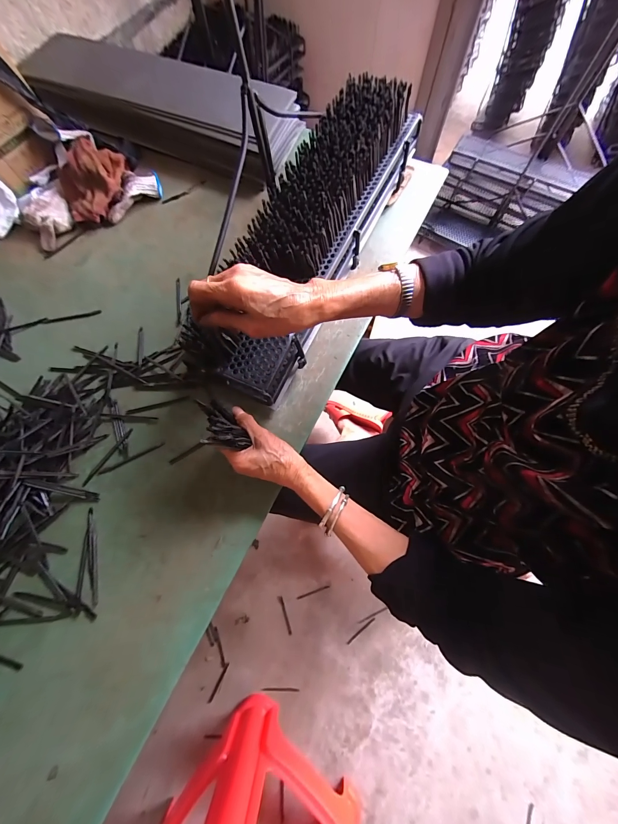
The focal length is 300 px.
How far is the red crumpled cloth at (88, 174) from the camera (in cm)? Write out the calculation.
Opposite edges: (88, 136), (88, 222)
Real size ≈ 17.3 cm
Size in pixels = 222 - 136 = 86 px
Distance from the camera = focal length · real size / size in pixels = 300 · 17.3 / 86 = 60.3 cm
